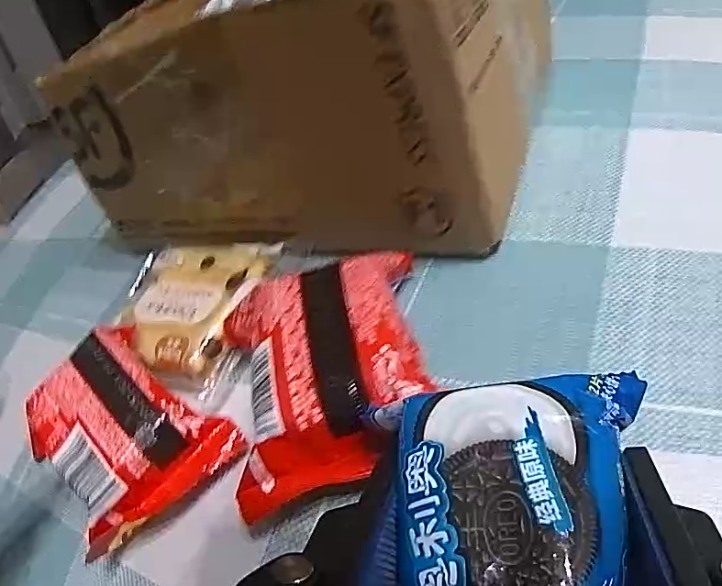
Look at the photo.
(1) Can you see the open cardboard SF box? (Y/N)
Solution: Y
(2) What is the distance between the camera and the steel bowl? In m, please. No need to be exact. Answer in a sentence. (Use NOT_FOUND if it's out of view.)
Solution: NOT_FOUND
(3) Compute the depth of the blue Oreo packet @ (502, 516) in camera coordinates. In m, please. No need to be exact. Answer in a sentence. (Use NOT_FOUND if it's out of view.)
Solution: From where the picture was taken, the blue Oreo packet @ (502, 516) is about 0.09 metres away.
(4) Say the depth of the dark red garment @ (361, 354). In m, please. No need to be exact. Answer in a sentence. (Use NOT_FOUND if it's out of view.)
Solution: NOT_FOUND
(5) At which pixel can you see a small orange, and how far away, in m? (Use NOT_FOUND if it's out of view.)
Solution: NOT_FOUND
(6) Give me the depth of the point at (304, 303). In m, please. No need to be exact. Answer in a sentence.
Solution: Seen from the camera, the point at (304, 303) lies at a depth of 0.16 metres.
